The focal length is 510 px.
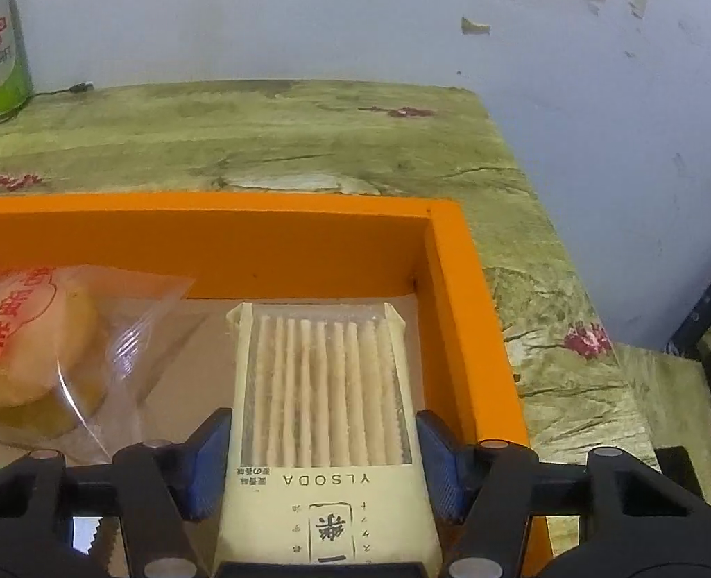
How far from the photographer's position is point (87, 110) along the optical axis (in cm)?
42.1

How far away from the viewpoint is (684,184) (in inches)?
22.09

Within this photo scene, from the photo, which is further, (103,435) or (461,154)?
(461,154)

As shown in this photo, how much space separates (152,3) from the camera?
16.28 inches

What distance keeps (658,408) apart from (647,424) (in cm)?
3.7

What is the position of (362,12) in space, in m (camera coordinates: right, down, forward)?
(0.009, -0.257, 0.436)

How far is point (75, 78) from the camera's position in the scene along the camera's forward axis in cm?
45.3

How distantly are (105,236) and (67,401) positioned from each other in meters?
0.082

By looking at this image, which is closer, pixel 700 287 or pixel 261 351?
pixel 261 351

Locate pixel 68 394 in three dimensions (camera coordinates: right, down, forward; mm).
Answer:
(-105, 39, 168)

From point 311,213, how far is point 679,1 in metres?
0.491

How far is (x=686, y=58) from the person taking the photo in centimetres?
45.1

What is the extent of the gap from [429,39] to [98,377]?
0.423 meters

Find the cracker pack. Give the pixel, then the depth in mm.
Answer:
(323, 420), 127 mm

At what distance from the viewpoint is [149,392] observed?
202mm

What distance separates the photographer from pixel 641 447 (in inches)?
7.79

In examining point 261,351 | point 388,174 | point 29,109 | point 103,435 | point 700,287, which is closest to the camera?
point 261,351

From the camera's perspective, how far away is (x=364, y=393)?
0.441 feet
